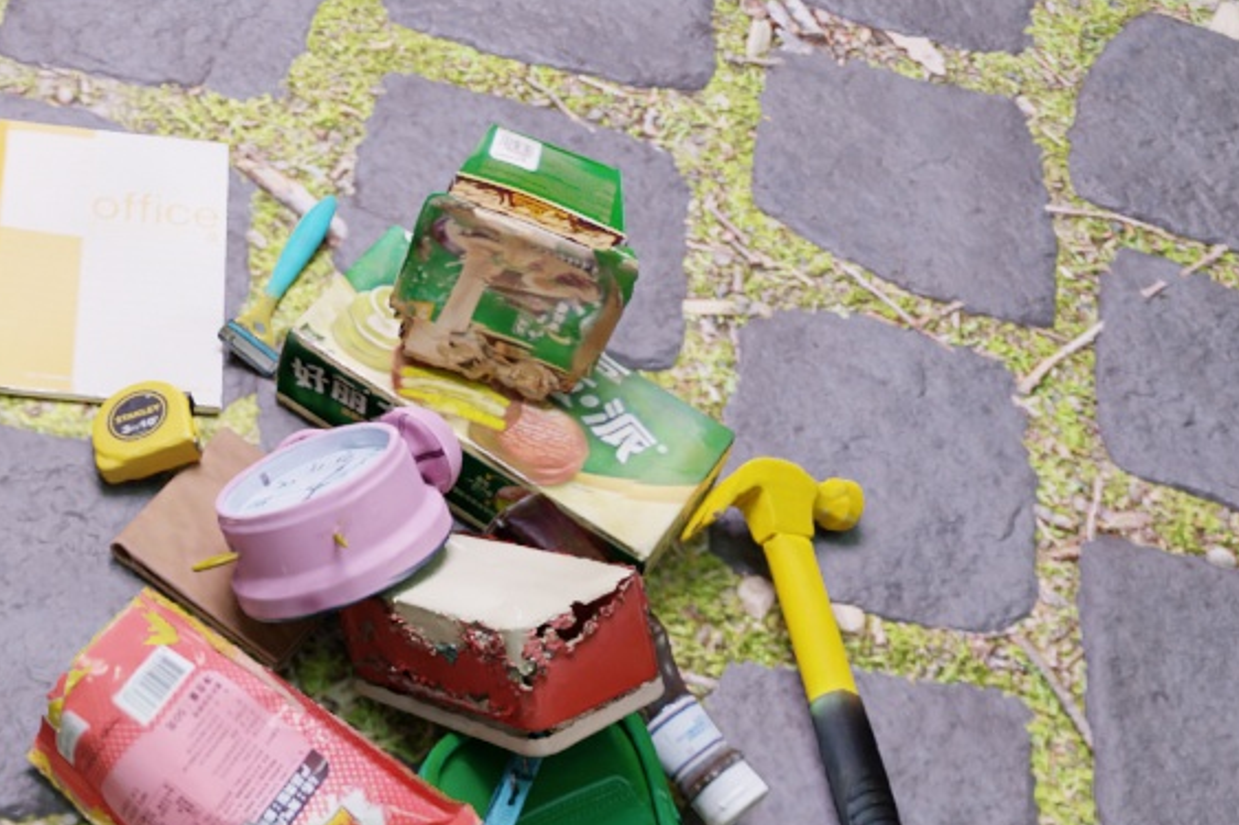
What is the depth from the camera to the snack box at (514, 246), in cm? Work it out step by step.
Edge pixels: (563, 148), (484, 384)
Real span parallel to the image plane ≈ 13.5 cm
Span in the image = √((563 - 484)² + (384 - 148)²) = 249 px
Focal length ≈ 2020 px
Distance = focal length × real span / span in the image = 2020 × 13.5 / 249 = 109.5 cm
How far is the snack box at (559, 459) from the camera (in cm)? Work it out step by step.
Edge pixels: (310, 305), (682, 526)
Real span parallel to the image plane ≈ 24.4 cm
Span in the image = √((682 - 310)² + (526 - 305)²) = 433 px
Distance = focal length × real span / span in the image = 2020 × 24.4 / 433 = 113.8 cm
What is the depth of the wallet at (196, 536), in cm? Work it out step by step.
Edge pixels: (145, 504), (312, 633)
Real span parallel to the image plane ≈ 11.4 cm
Span in the image = √((312 - 145)² + (633 - 504)²) = 211 px
Distance = focal length × real span / span in the image = 2020 × 11.4 / 211 = 109.1 cm
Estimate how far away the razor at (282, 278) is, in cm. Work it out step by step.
Edge pixels: (325, 196), (256, 373)
Real span parallel to the image plane ≈ 11.2 cm
Span in the image = √((325 - 256)² + (373 - 196)²) = 190 px
Distance = focal length × real span / span in the image = 2020 × 11.2 / 190 = 119.1 cm
